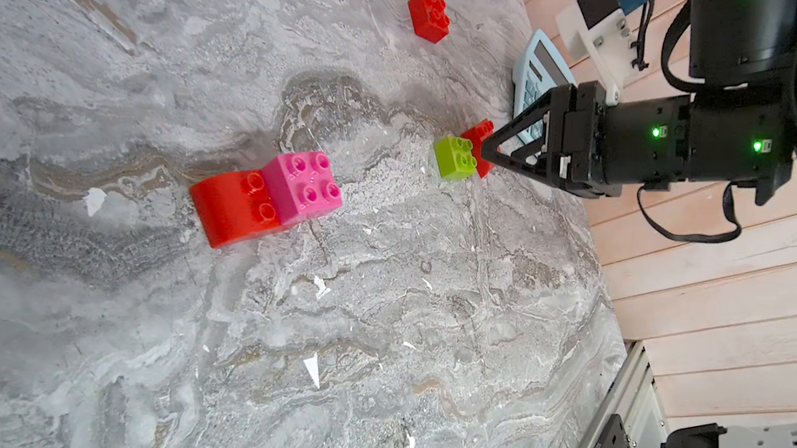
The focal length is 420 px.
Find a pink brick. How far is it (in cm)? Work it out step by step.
Location: (299, 177)
Edge pixels: (271, 196), (331, 174)
Size in the image = sqrt((331 - 271)**2 + (196 - 174)**2) = 64 px
Real size ~ 3.4 cm
Distance from the camera = focal length * real size / size in the image = 420 * 3.4 / 64 = 22.3 cm
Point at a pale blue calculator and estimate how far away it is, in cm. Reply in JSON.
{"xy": [539, 71], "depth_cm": 55.0}
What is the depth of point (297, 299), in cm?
25.3
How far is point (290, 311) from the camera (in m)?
0.248
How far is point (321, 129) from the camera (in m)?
0.292
